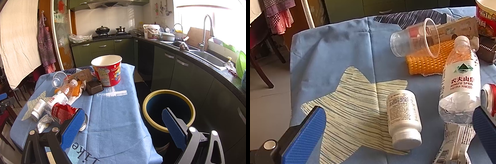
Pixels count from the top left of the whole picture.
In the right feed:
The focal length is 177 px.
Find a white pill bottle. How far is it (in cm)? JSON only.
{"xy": [404, 118], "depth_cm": 22.5}
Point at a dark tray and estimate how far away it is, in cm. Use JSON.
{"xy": [488, 49], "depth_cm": 35.3}
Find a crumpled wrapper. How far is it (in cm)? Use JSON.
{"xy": [455, 151], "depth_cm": 19.3}
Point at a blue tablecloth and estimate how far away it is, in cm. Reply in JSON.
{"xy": [343, 55], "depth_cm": 42.5}
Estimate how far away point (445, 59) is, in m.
0.348
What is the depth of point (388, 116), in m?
0.242
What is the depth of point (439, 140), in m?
0.240
